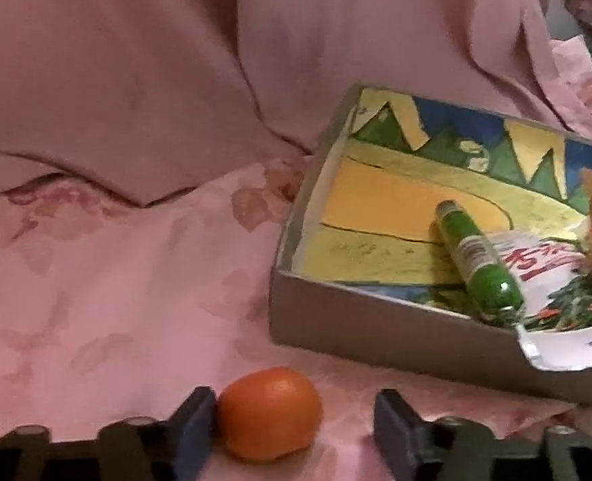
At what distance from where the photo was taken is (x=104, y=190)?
279 millimetres

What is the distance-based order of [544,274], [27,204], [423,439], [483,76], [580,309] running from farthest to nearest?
[483,76] → [27,204] → [544,274] → [580,309] → [423,439]

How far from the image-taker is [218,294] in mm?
214

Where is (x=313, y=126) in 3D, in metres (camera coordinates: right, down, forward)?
(0.015, -0.097, 0.422)

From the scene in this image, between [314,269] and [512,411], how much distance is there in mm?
113

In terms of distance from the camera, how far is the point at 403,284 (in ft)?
0.790

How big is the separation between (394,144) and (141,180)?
18.9 cm

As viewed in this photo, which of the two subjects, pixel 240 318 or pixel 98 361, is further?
pixel 240 318

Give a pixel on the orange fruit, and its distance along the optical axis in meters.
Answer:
[270, 414], 0.141 meters

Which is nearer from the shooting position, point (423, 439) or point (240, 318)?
point (423, 439)

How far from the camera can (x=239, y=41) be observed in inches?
15.25

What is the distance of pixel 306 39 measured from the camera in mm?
410

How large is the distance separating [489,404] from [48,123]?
0.979 feet

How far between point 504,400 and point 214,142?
26.2 cm

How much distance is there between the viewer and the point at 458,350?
18.3 cm

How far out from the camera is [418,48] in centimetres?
44.0

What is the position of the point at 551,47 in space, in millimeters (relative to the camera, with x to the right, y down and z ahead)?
(275, -214, 469)

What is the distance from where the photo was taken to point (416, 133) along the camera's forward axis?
381mm
